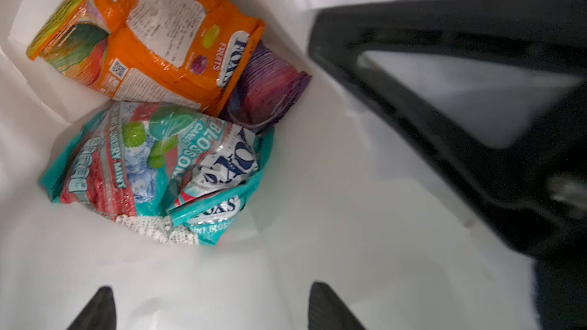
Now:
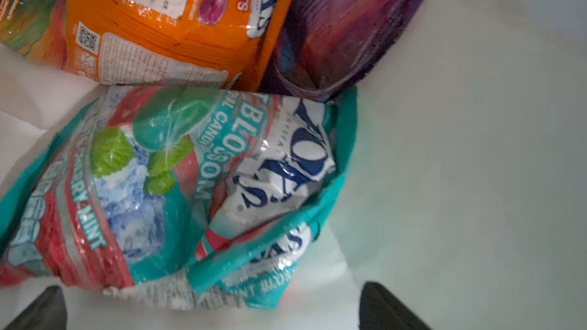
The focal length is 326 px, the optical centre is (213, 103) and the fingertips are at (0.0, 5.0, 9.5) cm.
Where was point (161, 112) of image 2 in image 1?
[166, 117]
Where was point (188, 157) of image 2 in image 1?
[173, 150]
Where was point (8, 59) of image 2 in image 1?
[48, 72]
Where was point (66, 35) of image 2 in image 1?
[103, 64]
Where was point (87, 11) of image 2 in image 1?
[124, 53]
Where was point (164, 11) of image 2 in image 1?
[172, 62]
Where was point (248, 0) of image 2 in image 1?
[220, 65]
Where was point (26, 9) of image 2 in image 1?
[72, 42]
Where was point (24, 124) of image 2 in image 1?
[58, 116]
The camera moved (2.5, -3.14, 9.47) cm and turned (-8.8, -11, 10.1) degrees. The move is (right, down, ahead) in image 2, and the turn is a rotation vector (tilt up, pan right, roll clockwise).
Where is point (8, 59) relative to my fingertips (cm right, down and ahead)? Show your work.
Match in image 1: (48, 72)
Lens distortion: small
Without the rotation = (48, 72) rotated by (8.8, 11, -10.1) degrees = (111, 48)
Shift in x = 111 - 8 = 103 px
Pixels from centre = 111 - 213 = -102 px
Depth = (focal length * move right - pixels from centre * move ahead) / shift = (326 * 2.5 - (-102) * 9.47) / 103 = (815 - (-965.94)) / 103 = 1780.94 / 103 = 17.3 cm
Right of the camera ≈ -10.8 cm
Down from the camera ≈ -2.2 cm
From the fingertips = (right, down, depth) - fingertips = (-10.8, -2.2, 17.3) - (0.0, 5.0, 9.5) = (-10.8, -7.2, 7.8) cm
Would the fingertips close on that exact spot? no
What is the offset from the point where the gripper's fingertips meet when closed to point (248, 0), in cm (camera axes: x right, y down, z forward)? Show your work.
Match in image 1: (220, 65)
Lens distortion: small, but non-square pixels can throw off triangulation
Depth ≈ 16.0 cm
Right of the camera ≈ 1.7 cm
Down from the camera ≈ -4.7 cm
From the fingertips = (right, down, depth) - fingertips = (1.7, -4.7, 16.0) - (0.0, 5.0, 9.5) = (1.7, -9.7, 6.5) cm
Would the fingertips close on that exact spot? no
